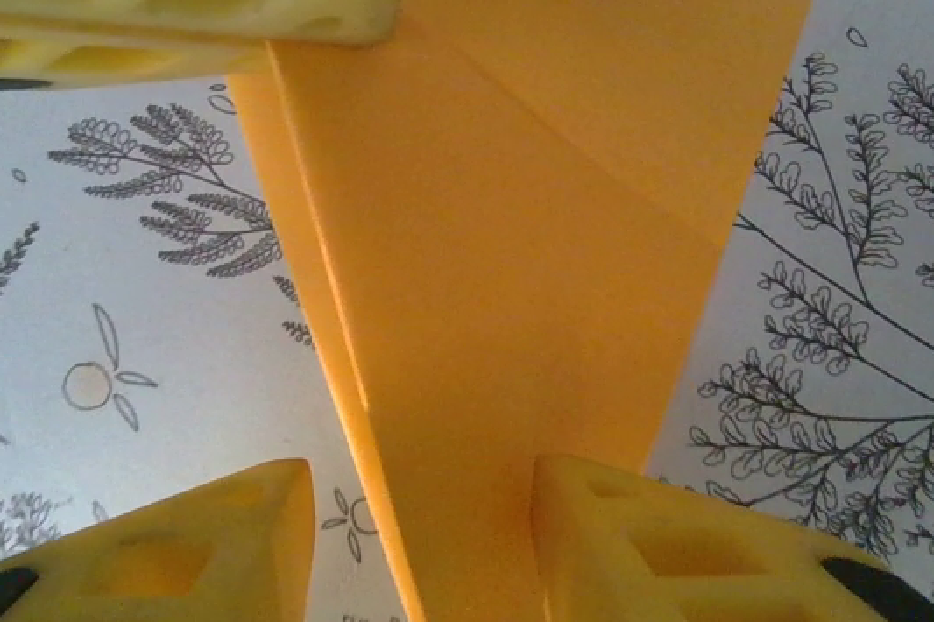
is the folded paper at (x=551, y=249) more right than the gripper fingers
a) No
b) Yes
b) Yes
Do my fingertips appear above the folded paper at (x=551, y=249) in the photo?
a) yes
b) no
b) no
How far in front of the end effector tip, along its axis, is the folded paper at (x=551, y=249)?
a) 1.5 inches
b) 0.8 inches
b) 0.8 inches
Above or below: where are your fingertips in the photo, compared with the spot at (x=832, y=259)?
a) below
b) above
a) below
